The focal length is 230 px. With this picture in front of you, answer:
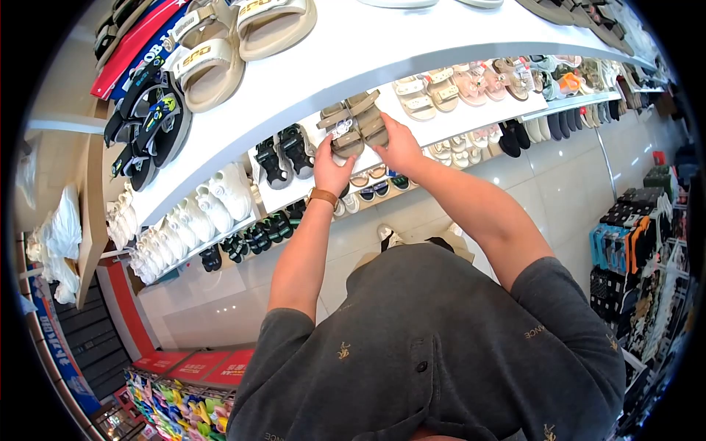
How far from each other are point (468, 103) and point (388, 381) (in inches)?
25.78

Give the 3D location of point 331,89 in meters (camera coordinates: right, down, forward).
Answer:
(-0.025, -0.114, 0.165)

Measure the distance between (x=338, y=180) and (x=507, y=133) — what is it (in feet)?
3.428

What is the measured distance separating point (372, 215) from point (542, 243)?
1332 mm

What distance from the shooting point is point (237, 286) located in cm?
167.6

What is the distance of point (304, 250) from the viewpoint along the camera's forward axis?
1.284ft

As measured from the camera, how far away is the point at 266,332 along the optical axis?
0.277m

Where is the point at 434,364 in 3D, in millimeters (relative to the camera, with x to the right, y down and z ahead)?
(67, 129, 170)

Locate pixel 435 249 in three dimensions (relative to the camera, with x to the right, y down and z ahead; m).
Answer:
(0.142, 0.048, 0.412)

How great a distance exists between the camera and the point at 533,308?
17.3 cm

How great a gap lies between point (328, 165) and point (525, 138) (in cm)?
115.7

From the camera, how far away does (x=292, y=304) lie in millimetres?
338

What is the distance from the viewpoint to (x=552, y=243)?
1372mm

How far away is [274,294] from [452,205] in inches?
13.08

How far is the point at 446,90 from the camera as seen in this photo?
0.481 meters

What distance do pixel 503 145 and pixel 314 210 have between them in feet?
3.695

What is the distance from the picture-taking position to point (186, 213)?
1.860 ft

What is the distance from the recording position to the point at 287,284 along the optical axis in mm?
360
